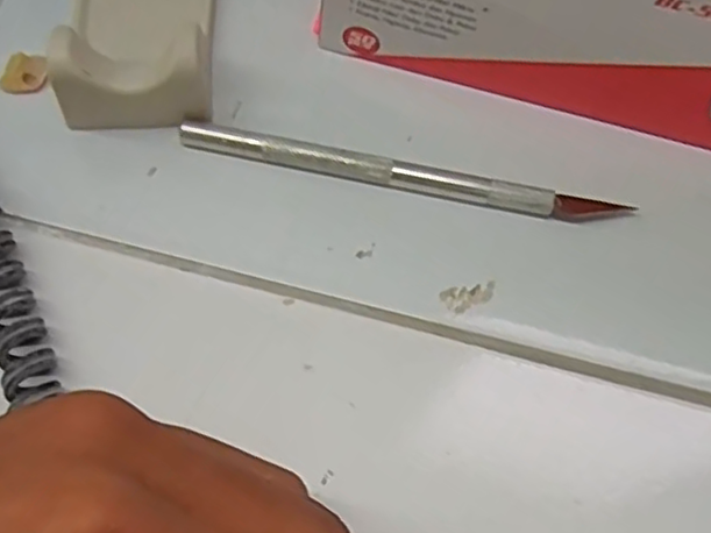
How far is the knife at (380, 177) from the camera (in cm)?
23.5
